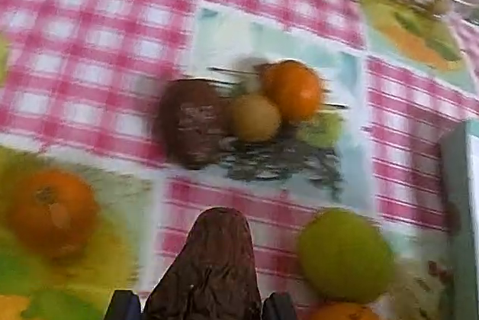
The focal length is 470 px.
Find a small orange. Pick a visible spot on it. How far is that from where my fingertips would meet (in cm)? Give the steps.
Where the fingertips would meet: at (193, 301), depth ~ 13.1 cm
Small orange: at (54, 209), depth ~ 16.8 cm
Forward = object depth - fingertip depth = 16.8 - 13.1 = 3.7 cm
Right of the fingertips ~ -5.1 cm
Down from the fingertips ~ -2.3 cm
Total distance = sqrt(forward**2 + right**2 + down**2) = sqrt(3.7**2 + (-5.1)**2 + (-2.3)**2) = 6.7 cm
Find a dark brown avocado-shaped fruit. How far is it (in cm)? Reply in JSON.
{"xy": [202, 312], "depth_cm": 10.9}
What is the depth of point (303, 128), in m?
0.26
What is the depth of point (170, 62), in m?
0.25
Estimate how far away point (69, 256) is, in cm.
19.0
